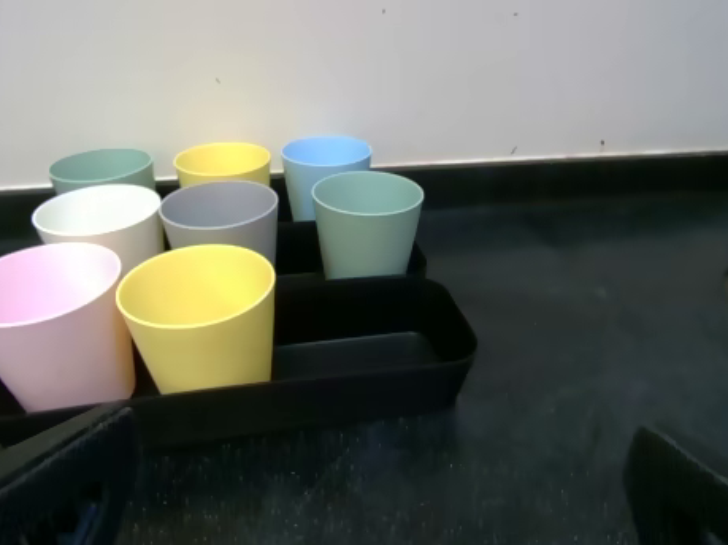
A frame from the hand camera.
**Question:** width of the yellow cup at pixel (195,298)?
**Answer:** 3in

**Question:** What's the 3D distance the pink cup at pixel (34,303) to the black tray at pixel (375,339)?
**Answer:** 8in

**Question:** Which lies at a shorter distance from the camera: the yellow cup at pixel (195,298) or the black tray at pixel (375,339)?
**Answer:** the yellow cup

